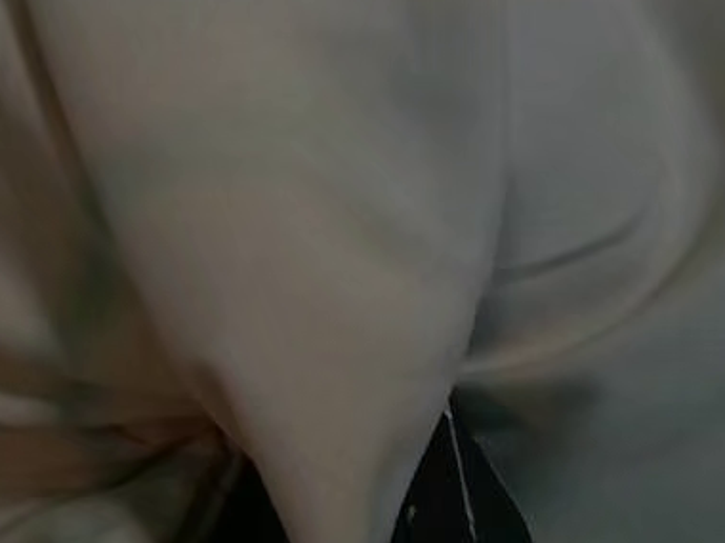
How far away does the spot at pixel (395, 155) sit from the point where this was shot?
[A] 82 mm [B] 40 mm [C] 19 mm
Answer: A
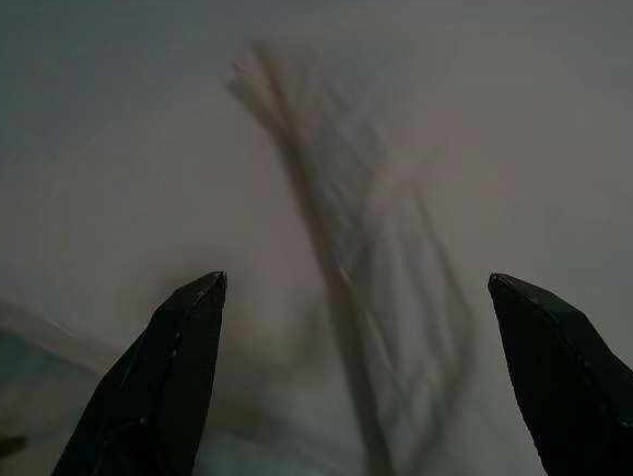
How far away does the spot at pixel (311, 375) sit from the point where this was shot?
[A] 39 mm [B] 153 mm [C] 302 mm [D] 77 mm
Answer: C
